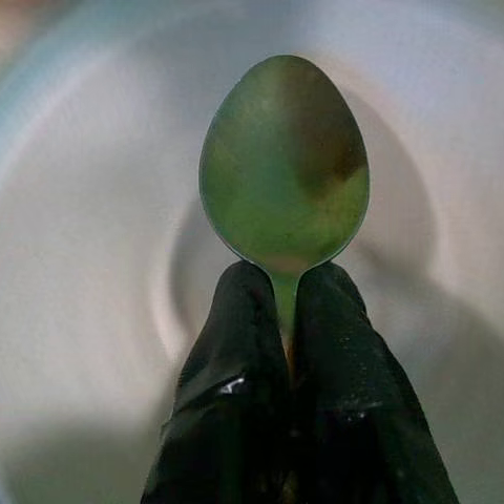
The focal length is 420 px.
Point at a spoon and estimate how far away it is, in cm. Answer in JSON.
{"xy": [285, 183], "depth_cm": 10.1}
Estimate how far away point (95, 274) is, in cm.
13.3
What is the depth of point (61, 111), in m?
0.137
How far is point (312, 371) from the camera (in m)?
0.065
